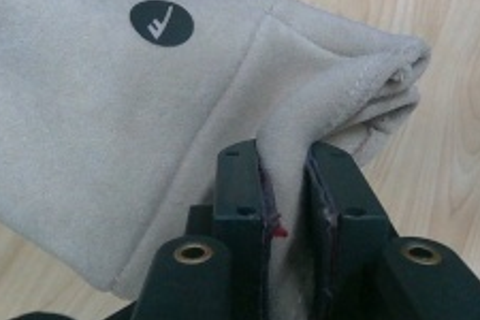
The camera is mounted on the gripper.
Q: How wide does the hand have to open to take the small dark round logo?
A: 17 mm
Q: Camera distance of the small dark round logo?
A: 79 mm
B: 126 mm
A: B
